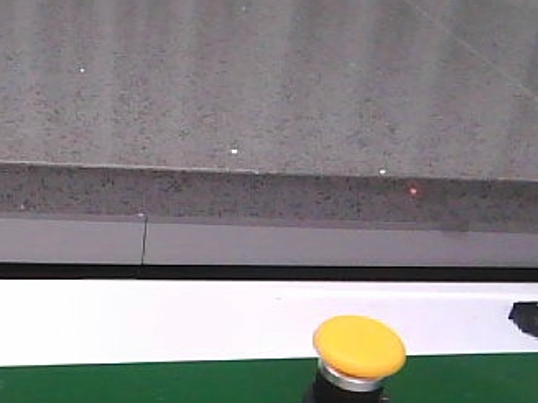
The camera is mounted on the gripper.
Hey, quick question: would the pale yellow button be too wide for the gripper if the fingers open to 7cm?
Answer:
no
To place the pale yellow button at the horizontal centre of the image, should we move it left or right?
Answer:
left
